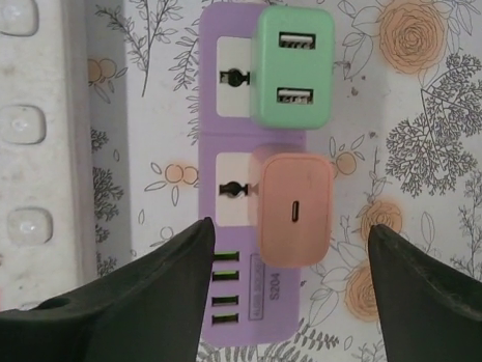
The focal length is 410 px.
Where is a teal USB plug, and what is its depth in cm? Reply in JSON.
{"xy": [294, 37], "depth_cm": 13.4}
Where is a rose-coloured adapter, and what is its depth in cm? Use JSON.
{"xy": [289, 177], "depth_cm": 14.6}
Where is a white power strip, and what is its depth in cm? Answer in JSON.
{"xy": [29, 245], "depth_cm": 16.9}
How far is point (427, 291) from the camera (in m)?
0.083
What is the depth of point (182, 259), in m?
0.106
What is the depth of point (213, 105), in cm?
17.6
